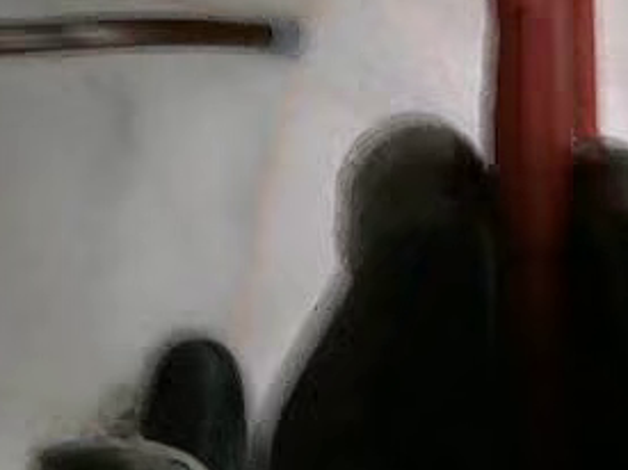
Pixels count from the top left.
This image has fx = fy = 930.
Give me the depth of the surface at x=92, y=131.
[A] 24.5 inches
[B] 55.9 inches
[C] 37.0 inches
[A]

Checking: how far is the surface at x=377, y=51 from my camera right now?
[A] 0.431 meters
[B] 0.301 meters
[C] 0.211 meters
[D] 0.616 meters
[D]

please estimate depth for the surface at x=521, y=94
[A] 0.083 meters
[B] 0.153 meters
[A]

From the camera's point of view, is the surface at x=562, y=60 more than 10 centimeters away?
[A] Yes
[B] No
[B]

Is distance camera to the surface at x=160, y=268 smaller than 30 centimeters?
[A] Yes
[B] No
[B]

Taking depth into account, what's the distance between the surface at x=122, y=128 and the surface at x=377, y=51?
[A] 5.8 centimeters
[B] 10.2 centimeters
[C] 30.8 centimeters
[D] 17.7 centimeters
[D]

